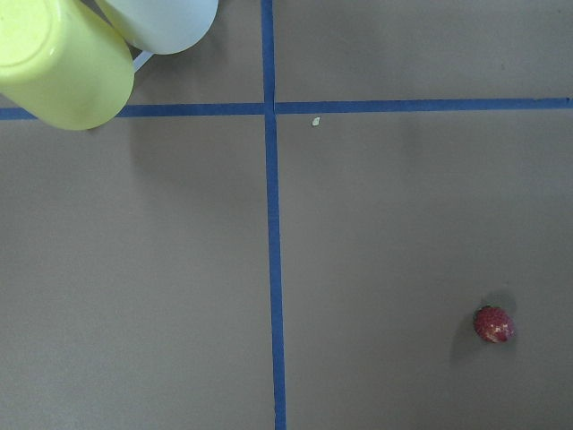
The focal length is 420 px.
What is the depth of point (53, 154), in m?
0.345
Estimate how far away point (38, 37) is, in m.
0.189
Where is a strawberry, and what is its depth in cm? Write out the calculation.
Location: (494, 327)
Endpoints: (481, 309), (504, 340)
Size in the image = √((504 - 481)² + (340 - 309)²) = 39 px
Real size ≈ 3.0 cm
Distance = focal length · real size / size in the image = 420 · 3.0 / 39 = 32.3 cm
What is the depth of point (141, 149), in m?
0.349
